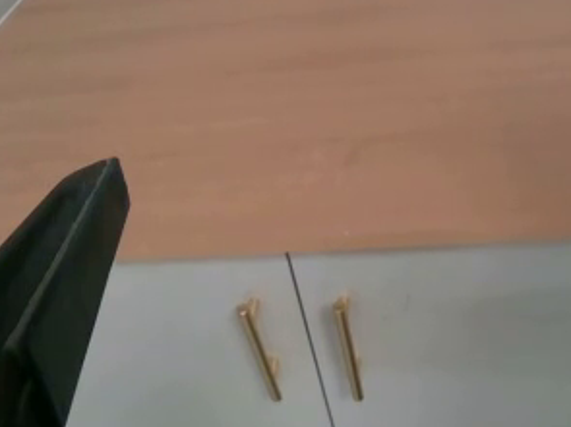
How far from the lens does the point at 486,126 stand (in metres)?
0.535

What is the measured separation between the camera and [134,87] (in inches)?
26.83

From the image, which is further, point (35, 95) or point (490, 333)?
point (35, 95)

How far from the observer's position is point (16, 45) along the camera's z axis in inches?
32.18

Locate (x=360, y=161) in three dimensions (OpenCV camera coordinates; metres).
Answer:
(0.063, -0.044, 0.527)

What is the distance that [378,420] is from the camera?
0.707 metres

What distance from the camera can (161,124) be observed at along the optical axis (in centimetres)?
62.0

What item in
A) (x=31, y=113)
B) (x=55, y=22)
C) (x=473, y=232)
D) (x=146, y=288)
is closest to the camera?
(x=473, y=232)

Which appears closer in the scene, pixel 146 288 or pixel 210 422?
pixel 146 288

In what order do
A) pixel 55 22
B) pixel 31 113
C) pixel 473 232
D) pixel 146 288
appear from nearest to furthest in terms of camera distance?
pixel 473 232 → pixel 146 288 → pixel 31 113 → pixel 55 22

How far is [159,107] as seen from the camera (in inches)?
25.30

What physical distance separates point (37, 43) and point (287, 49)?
0.337 m

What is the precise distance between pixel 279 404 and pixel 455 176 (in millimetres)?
341

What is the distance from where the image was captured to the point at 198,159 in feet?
1.860

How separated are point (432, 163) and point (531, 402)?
31.1 centimetres

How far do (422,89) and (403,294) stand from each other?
198 millimetres

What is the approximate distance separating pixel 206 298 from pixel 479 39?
1.254 feet

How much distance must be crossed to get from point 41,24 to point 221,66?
320mm

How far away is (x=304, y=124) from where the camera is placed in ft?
1.906

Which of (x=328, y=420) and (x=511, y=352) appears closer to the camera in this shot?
(x=511, y=352)

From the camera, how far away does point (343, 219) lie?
0.479 m

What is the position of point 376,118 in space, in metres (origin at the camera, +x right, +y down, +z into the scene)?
(0.083, -0.086, 0.568)

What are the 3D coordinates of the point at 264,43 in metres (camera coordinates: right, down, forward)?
(-0.023, -0.192, 0.711)
